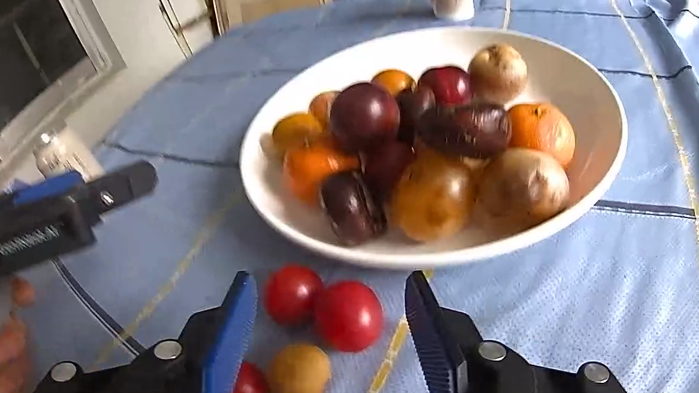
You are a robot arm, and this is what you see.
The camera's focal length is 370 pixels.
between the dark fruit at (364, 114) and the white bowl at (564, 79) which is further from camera the white bowl
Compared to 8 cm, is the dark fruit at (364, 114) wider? no
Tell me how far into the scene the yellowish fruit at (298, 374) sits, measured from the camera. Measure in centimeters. 13.7 cm
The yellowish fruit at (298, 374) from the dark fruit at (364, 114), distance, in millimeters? 126 mm
